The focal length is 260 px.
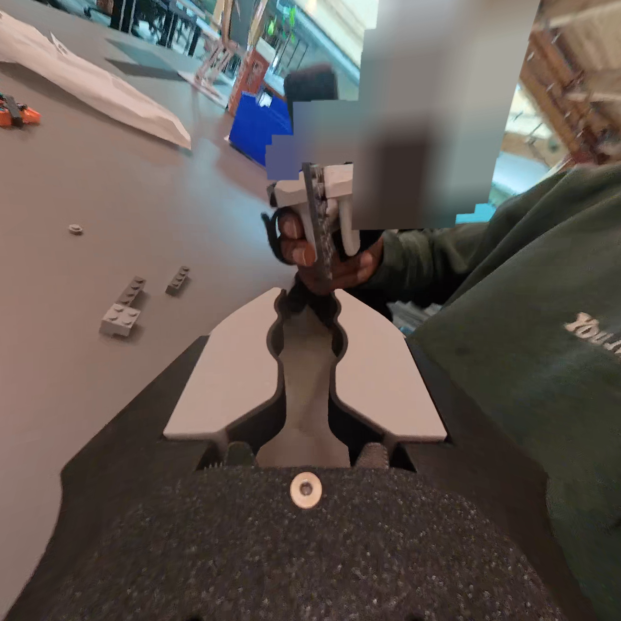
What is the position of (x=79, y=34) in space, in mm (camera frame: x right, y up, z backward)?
(-479, 573, -540)

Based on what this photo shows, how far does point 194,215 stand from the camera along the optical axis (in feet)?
1.045

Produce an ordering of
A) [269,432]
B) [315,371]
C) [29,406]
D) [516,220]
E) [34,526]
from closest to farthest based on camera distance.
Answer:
[269,432], [34,526], [29,406], [315,371], [516,220]

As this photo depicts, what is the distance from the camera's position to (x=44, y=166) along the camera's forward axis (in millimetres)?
231

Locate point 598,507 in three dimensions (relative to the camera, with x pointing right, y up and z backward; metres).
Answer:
(0.162, -0.111, -0.146)

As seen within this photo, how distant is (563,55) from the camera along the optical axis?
144.85 inches

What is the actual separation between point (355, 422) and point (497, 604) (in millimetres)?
36

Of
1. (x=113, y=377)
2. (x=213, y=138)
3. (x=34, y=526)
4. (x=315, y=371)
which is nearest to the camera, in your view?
(x=34, y=526)

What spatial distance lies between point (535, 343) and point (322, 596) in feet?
0.816

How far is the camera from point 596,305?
0.194 metres

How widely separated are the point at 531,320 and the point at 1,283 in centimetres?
37.8

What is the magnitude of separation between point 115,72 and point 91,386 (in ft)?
2.207

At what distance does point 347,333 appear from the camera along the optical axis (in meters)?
0.096

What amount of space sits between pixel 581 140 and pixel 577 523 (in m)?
6.571

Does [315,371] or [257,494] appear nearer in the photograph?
[257,494]

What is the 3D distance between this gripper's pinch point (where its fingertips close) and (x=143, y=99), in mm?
537

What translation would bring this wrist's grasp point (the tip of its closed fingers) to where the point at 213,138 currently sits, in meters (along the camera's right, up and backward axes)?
(-0.213, 0.373, -0.434)

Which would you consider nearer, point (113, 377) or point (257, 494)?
point (257, 494)

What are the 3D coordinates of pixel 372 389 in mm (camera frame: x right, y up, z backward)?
(18, -23, -74)

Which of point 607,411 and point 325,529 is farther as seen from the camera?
point 607,411

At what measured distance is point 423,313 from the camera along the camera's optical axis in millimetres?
1015

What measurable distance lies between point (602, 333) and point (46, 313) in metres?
0.363

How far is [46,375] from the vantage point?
0.137m

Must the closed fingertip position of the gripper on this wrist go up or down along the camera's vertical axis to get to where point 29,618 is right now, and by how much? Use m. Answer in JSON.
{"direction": "down", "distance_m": 0.054}

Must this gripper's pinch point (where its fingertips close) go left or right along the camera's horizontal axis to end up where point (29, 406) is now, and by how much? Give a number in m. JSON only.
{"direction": "left", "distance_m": 0.134}

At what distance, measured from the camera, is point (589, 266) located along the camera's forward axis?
0.702 feet

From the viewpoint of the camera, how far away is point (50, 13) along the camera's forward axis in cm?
51.8
